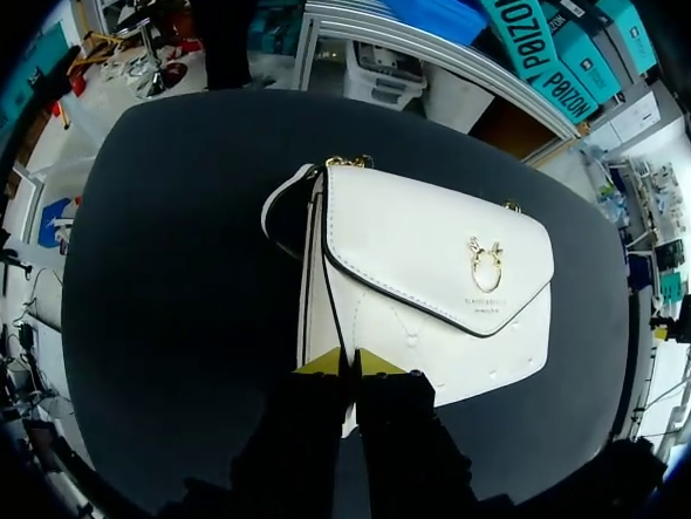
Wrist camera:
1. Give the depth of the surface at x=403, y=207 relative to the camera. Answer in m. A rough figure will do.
0.13 m.
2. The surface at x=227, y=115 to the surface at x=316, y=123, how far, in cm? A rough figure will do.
9 cm.
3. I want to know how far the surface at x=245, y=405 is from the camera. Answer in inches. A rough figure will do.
6 in.
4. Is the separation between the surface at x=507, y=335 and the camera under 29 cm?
Yes.
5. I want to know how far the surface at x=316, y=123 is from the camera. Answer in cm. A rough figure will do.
21 cm.
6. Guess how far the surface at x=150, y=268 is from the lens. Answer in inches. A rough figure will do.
6 in.
